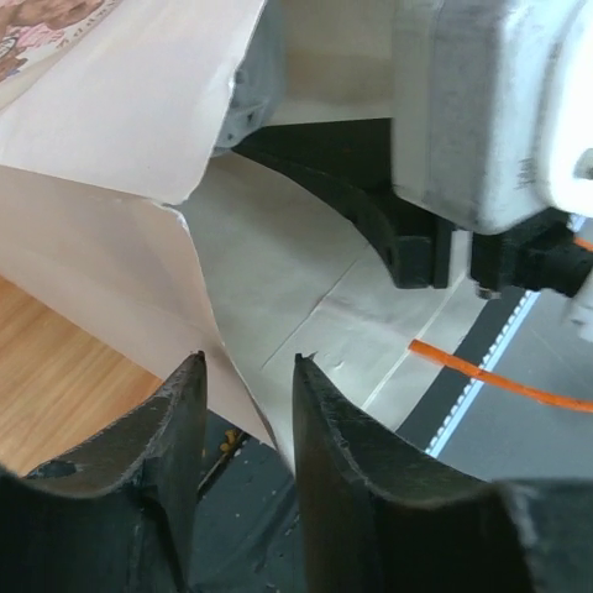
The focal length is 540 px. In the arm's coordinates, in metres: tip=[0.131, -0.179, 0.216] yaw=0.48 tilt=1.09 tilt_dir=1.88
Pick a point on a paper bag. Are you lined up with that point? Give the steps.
Paper bag: pixel (31, 110)
Spot straight below the gripper: (147, 379)
Error right in the image ≈ -0.061 m
Error up in the image ≈ 0.061 m
Image right, in the arm's axes = (cos(yaw), sin(yaw)) = (cos(0.48), sin(0.48)) = (0.887, 0.462)
Image up, in the arm's axes = (-sin(yaw), cos(yaw)) = (-0.462, 0.887)
Move = error right × image right + error up × image up = -0.061 × (0.887, 0.462) + 0.061 × (-0.462, 0.887) = (-0.082, 0.026) m
Goal = tip + move = (0.131, -0.179) + (-0.082, 0.026) = (0.049, -0.153) m
Distance to move = √((-0.082)² + 0.026²) = 0.086 m
Lined up (within 0.02 m)? 0.086 ≥ 0.02, so no
